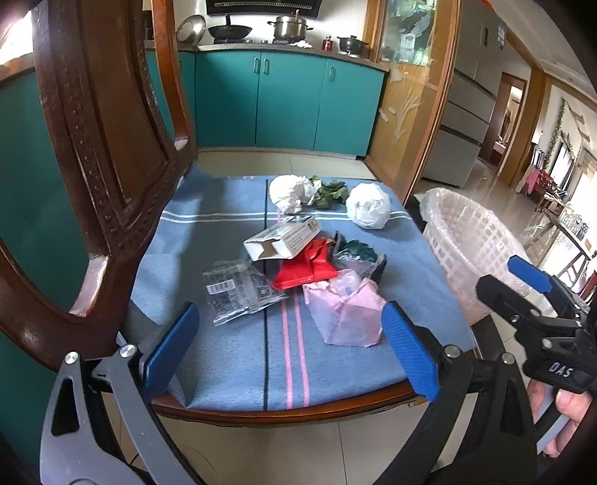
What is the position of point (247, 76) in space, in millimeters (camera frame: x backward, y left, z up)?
(-1159, 263, 1032)

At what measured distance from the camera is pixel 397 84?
1.105 metres

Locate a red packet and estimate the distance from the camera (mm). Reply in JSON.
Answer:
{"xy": [304, 267], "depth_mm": 235}

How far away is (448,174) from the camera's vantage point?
5.126 ft

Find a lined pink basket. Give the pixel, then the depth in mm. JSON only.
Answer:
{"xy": [471, 246], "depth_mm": 432}

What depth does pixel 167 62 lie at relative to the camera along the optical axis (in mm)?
241

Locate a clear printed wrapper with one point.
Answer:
(238, 291)

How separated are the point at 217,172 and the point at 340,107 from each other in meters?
0.933

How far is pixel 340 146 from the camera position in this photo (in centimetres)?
157.0

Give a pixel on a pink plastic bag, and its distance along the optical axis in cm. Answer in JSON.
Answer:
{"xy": [345, 310], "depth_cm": 18.9}

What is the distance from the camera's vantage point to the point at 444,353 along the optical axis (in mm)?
62

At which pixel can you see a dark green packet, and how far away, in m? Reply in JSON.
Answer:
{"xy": [359, 256], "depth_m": 0.234}

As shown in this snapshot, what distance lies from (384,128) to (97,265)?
165.2 centimetres

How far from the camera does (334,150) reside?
1589mm

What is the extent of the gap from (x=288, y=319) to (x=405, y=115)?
1.382 m

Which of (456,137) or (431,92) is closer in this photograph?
(431,92)

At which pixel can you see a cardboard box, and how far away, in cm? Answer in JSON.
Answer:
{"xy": [285, 239], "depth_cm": 21.4}

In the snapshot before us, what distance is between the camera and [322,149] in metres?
1.584

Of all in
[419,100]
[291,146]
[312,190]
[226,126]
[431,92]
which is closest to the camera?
[312,190]

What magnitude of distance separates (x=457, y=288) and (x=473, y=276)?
0.162 feet

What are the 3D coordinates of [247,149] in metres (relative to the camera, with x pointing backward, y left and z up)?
(-1.532, 0.301, 0.648)

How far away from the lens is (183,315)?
0.293ft

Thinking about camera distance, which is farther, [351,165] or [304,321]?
[351,165]
